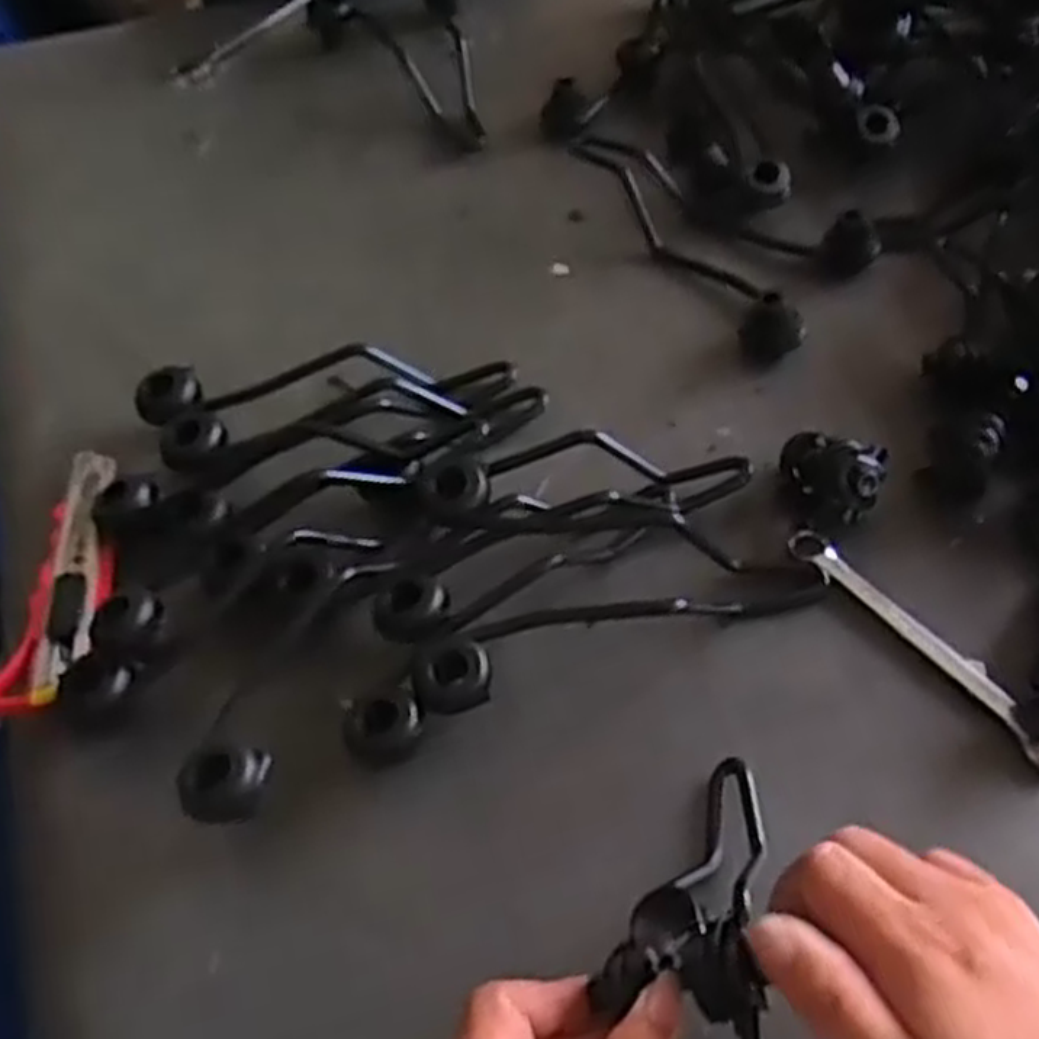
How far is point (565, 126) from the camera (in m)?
0.666
